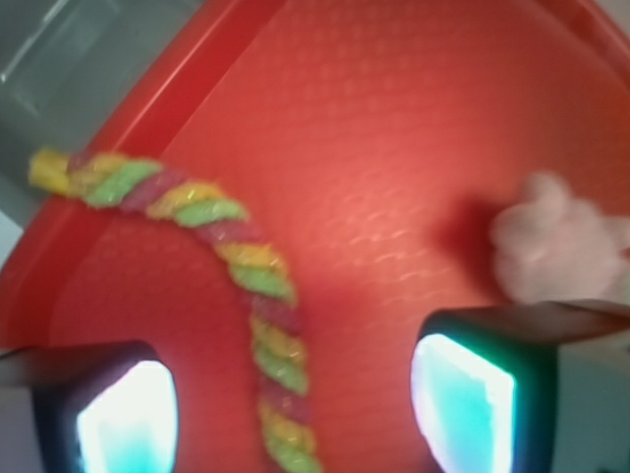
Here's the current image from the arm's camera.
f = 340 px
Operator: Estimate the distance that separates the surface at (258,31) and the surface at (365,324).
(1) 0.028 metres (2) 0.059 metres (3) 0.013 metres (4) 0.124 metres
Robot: 4
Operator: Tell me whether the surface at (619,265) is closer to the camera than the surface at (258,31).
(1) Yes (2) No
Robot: 1
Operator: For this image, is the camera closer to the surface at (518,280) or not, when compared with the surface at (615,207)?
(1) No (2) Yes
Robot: 2
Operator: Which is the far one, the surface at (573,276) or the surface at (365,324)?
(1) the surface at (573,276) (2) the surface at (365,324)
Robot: 2
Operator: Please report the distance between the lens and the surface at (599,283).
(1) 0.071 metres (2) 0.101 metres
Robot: 2
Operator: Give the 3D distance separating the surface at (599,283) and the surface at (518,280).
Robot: 0.025 metres
